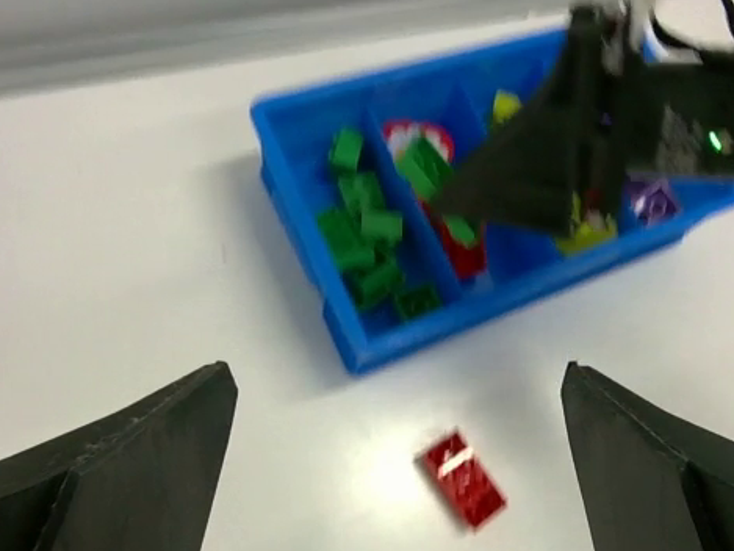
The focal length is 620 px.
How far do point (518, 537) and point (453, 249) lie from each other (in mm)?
216

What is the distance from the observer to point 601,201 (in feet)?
0.946

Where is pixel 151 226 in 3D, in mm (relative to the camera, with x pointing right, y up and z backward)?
(-162, 37, -480)

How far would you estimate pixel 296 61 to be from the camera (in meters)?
0.560

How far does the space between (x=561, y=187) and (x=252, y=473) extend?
27.7cm

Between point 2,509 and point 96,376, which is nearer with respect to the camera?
point 2,509

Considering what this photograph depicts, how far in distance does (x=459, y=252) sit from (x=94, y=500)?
0.399 metres

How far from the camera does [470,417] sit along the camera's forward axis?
452mm

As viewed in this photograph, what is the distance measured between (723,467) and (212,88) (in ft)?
1.726

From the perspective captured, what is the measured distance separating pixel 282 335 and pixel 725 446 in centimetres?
39.1

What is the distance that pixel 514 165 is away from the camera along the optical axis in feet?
0.998

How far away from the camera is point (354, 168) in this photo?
0.487m

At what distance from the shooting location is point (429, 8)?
61.0cm

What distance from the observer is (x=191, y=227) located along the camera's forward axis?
0.484 metres

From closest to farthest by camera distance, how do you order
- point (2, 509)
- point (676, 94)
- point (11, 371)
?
point (2, 509) < point (676, 94) < point (11, 371)

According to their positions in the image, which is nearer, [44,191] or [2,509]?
[2,509]

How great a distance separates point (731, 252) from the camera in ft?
1.781

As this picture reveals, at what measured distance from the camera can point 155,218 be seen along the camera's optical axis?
1.585ft

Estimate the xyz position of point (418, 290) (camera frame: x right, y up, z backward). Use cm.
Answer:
(3.9, -1.1, -46.0)

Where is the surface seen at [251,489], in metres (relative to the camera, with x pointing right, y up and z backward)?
(-0.077, -0.144, -0.415)

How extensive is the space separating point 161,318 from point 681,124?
35.8cm

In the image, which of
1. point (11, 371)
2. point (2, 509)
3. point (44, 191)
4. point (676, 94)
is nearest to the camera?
point (2, 509)
